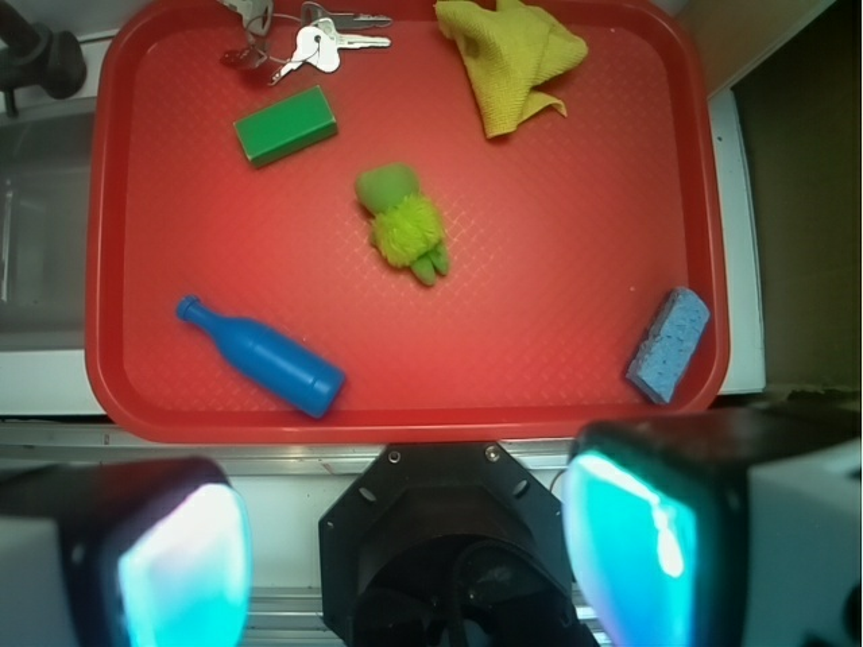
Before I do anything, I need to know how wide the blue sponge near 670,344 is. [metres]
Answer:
0.030
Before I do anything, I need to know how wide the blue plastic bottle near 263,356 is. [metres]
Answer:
0.032
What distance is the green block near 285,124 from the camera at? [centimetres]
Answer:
28.0
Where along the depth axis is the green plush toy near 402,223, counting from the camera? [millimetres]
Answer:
258
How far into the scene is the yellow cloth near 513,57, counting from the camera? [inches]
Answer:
10.4
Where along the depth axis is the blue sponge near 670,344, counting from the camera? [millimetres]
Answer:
270
